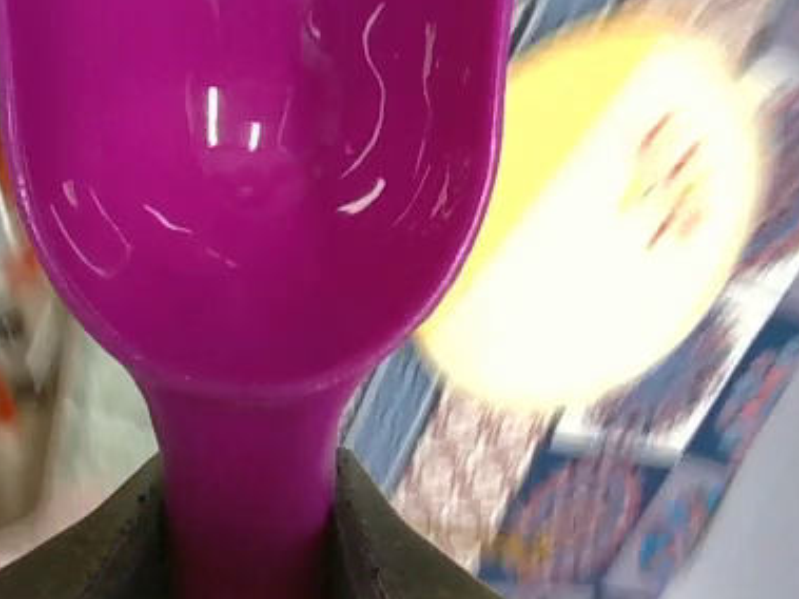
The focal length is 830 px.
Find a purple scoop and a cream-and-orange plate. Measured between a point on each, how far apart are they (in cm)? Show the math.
Purple scoop: pixel (254, 53), depth: about 10.0 cm
Cream-and-orange plate: pixel (629, 186), depth: about 40.9 cm
Difference across the image: about 18.1 cm
Depth difference = 40.9 - 10.0 = 30.9 cm
Total distance = sqrt(difference across the image^2 + depth difference^2) = sqrt(18.1^2 + 30.9^2) = 35.8 cm
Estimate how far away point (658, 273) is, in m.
0.443
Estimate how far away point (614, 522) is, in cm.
55.3
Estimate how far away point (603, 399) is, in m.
0.490
